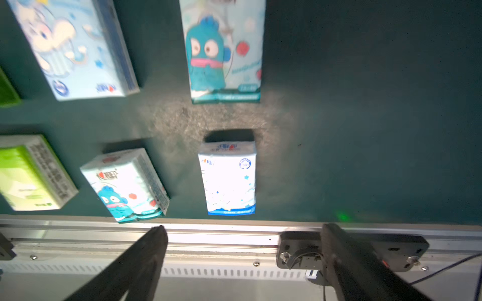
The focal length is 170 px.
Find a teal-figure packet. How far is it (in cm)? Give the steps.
Pixel: (223, 25)
Edges: (186, 51), (262, 51)
Apparent size = 262 − 186 = 76 px
Physical size ≈ 5.2 cm
Depth = focal length × physical size / apparent size = 170 × 5.2 / 76 = 11.6 cm
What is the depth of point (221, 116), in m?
0.162
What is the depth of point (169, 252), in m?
0.256
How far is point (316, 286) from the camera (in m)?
0.294
